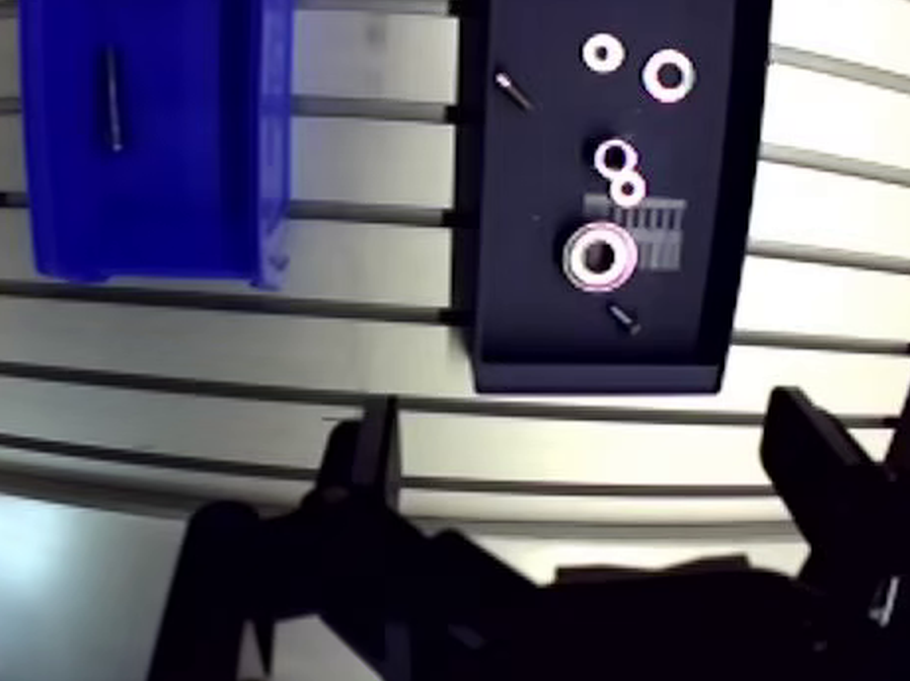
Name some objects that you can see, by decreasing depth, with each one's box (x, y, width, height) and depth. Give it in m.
1. metal ring: [610, 172, 37, 37], 0.347 m
2. metal ring: [563, 221, 77, 71], 0.347 m
3. metal ring: [582, 34, 44, 41], 0.323 m
4. metal ring: [642, 49, 53, 56], 0.323 m
5. metal screw: [103, 47, 21, 107], 0.322 m

